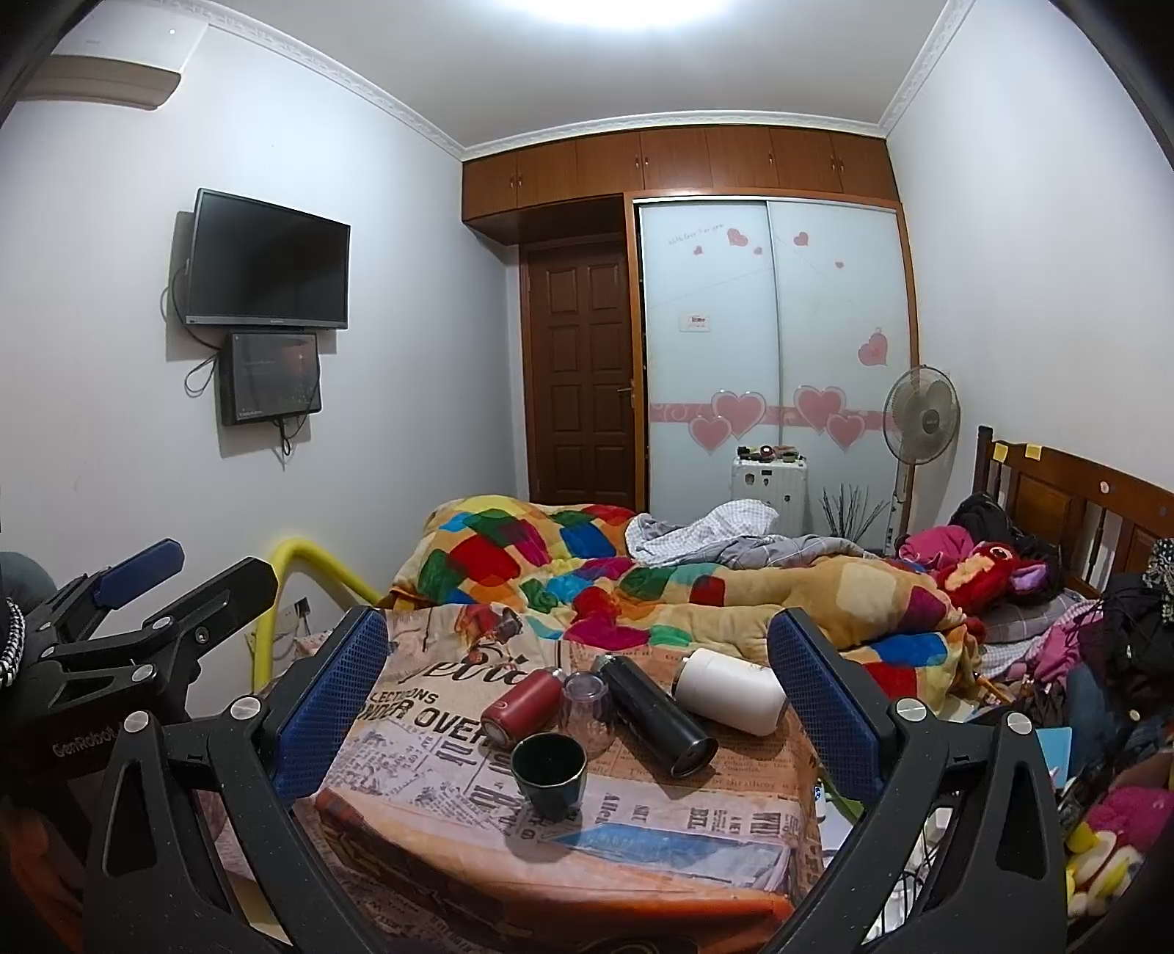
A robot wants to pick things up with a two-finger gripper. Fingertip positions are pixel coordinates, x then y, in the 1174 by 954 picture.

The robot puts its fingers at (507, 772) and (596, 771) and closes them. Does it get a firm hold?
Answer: Yes

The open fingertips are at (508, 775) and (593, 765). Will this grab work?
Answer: Yes

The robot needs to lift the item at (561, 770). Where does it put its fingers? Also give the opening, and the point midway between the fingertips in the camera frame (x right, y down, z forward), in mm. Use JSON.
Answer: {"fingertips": [[506, 780], [597, 767]], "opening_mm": 90, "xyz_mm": [-21, 283, 378]}

